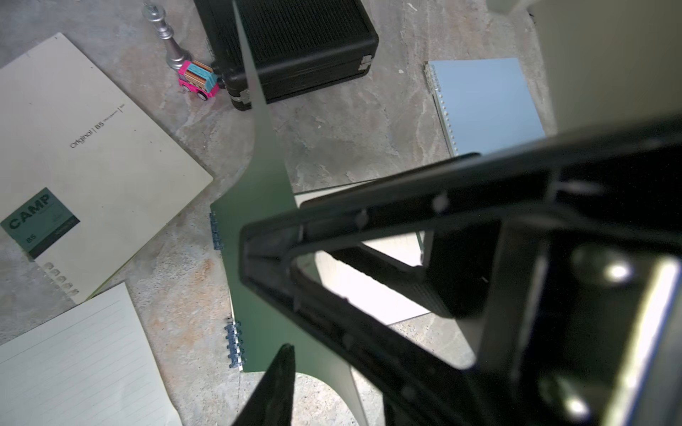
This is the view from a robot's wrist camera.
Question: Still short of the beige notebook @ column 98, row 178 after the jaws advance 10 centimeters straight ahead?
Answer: yep

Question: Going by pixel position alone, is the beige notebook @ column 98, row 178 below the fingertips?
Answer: nope

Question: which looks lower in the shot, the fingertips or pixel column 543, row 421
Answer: pixel column 543, row 421

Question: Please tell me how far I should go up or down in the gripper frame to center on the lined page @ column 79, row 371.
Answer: 15.9 centimeters down

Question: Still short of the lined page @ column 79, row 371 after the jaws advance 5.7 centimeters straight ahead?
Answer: yep

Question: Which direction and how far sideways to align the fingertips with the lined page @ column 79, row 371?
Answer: 26.9 centimeters to the left

